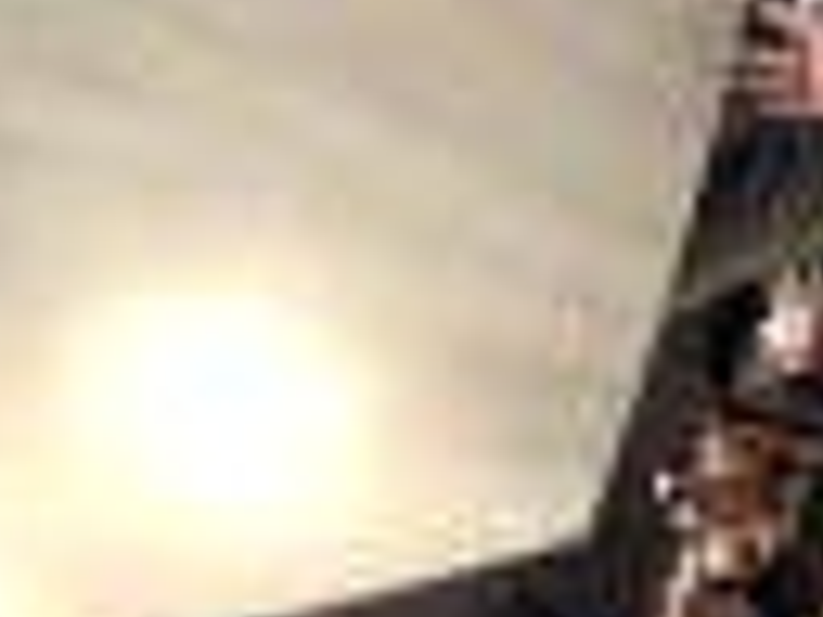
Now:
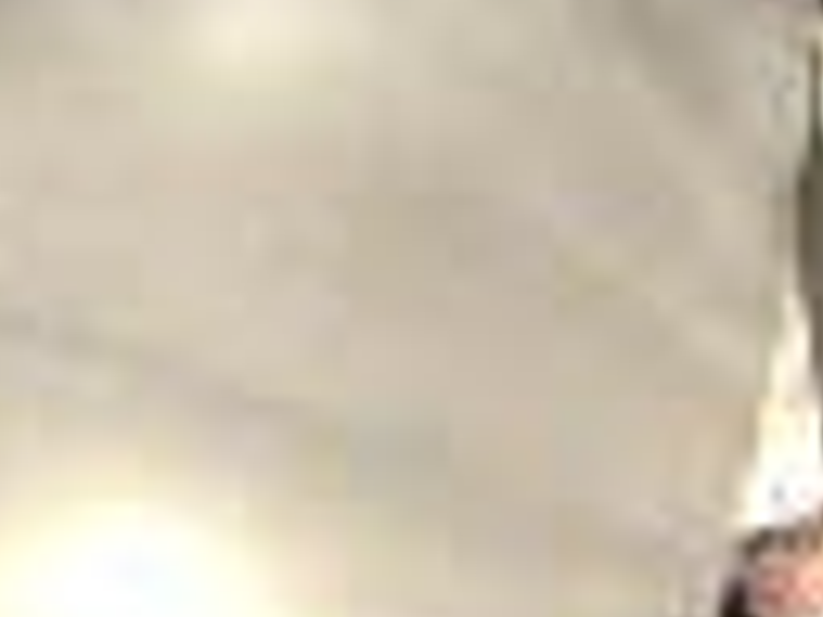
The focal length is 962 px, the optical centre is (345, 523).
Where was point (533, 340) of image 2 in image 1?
out of view
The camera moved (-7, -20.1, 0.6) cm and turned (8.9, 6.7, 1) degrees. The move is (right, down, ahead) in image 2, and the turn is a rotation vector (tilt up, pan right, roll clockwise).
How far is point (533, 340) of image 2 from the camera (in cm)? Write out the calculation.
In image 1: out of view, so can't triangulate
Estimated depth ≈ 36.1 cm
